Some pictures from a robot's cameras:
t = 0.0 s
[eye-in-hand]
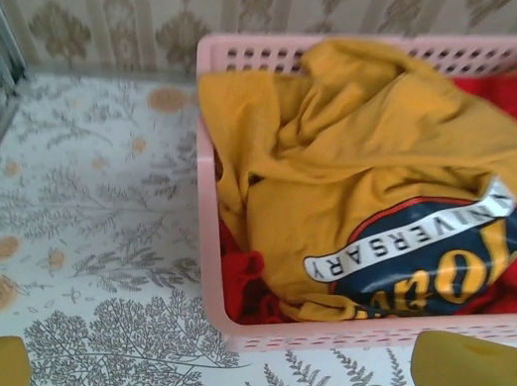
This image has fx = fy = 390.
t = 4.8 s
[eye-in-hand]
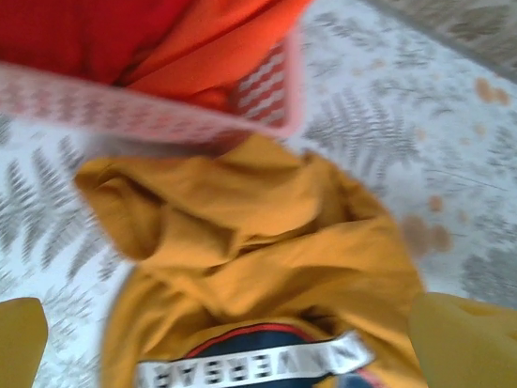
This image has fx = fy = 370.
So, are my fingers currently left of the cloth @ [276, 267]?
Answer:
yes
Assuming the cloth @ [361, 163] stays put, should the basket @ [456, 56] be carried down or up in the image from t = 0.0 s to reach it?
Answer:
down
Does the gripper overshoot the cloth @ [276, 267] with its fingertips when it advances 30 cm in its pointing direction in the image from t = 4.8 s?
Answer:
yes
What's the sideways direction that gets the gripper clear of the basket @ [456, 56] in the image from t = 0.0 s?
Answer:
left
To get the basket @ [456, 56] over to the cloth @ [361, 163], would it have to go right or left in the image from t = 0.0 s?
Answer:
left
